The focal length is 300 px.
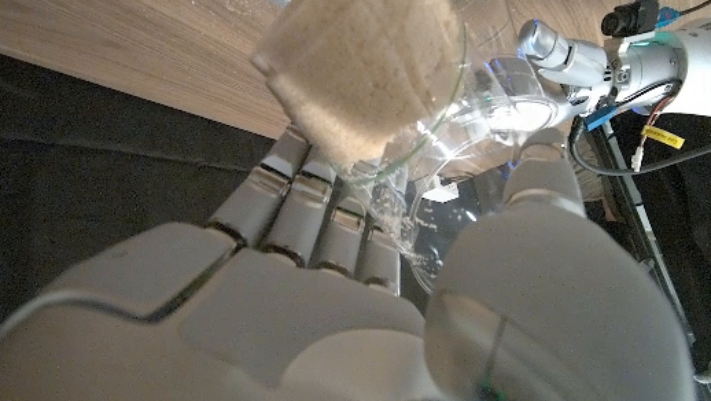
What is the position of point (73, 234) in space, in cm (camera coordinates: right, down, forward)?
(-35.1, 3.9, 39.8)

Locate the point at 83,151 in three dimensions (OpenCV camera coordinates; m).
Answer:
(-0.365, -0.061, 0.428)

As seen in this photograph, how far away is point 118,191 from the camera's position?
0.440 metres

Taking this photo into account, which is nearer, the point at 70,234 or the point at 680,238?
the point at 70,234

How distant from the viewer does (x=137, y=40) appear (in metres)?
0.393

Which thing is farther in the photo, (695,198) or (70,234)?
(695,198)

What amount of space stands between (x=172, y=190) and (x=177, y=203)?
0.84 inches

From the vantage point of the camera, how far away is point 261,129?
590 millimetres

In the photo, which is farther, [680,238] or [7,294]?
[680,238]

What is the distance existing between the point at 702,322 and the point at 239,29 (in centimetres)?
182.7

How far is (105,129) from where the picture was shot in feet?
1.478

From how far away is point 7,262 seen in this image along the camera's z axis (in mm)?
358

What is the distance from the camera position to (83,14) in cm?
35.6

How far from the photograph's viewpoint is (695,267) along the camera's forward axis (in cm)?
114.2

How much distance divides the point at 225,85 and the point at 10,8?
0.716 ft

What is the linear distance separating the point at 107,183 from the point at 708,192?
167.8 centimetres

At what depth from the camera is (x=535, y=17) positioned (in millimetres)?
422
